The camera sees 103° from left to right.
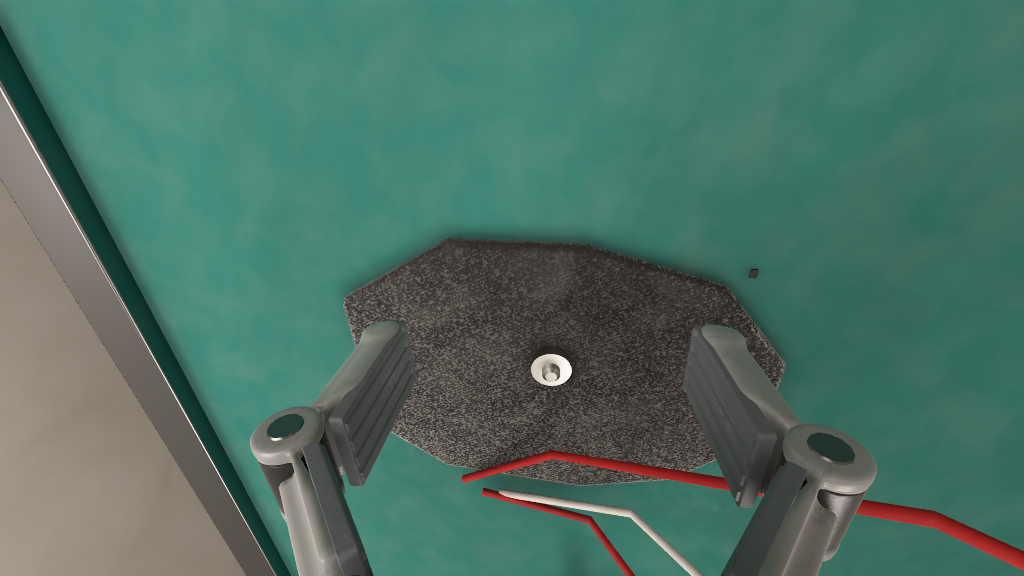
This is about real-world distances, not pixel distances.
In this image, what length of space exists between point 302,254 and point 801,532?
384 millimetres

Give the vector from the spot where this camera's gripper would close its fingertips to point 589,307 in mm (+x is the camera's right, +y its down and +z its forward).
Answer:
(55, -6, 213)

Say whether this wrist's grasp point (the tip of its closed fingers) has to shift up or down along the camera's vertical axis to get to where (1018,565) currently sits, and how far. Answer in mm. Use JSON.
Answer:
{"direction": "down", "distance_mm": 93}

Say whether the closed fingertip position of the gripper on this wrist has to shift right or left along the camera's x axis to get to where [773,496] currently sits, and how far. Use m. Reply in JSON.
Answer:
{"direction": "right", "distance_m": 0.037}

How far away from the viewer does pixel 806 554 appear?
0.072m

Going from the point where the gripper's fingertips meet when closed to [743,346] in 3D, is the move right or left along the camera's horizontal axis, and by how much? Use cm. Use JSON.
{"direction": "right", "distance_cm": 5.4}

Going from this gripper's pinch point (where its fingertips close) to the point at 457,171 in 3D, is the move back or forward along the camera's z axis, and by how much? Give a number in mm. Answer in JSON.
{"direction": "forward", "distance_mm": 184}

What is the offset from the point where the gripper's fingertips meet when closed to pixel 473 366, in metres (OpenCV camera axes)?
(-0.047, 0.051, 0.255)

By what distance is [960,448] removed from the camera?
0.399m

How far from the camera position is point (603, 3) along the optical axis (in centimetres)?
26.0

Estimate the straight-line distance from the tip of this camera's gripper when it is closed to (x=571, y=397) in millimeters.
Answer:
278

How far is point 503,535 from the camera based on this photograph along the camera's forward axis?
1.750ft

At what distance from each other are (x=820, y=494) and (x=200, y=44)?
412mm

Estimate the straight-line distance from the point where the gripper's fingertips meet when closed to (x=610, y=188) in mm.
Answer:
215

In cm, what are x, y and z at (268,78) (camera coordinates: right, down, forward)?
(-17.7, -15.2, 29.9)

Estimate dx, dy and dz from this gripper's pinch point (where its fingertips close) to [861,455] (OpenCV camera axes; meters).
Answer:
(0.058, 0.010, -0.054)

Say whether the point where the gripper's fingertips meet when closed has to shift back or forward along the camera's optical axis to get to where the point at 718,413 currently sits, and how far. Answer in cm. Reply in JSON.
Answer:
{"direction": "back", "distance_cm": 2.7}

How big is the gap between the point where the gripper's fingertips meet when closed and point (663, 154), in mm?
226

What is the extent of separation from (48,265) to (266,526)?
129.1 cm

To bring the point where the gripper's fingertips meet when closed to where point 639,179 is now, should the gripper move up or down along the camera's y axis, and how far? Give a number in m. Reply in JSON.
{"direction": "up", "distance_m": 0.104}
